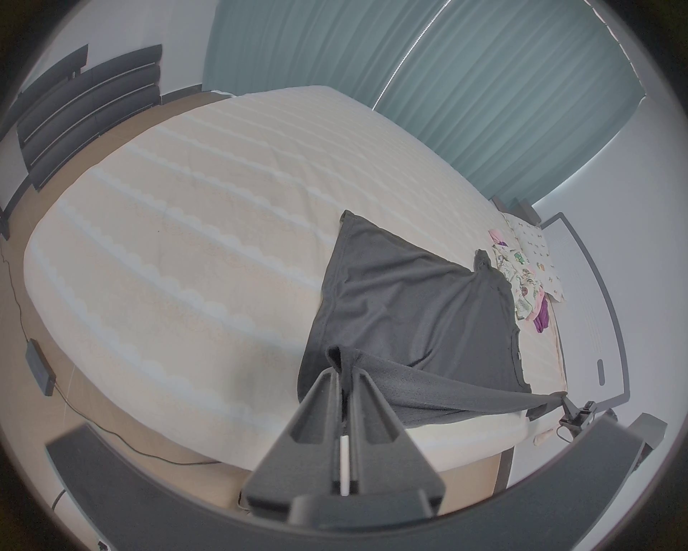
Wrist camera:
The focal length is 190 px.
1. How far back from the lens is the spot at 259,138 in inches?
12 in
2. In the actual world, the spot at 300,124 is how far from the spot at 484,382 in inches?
29 in
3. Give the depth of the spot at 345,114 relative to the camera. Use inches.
24 in
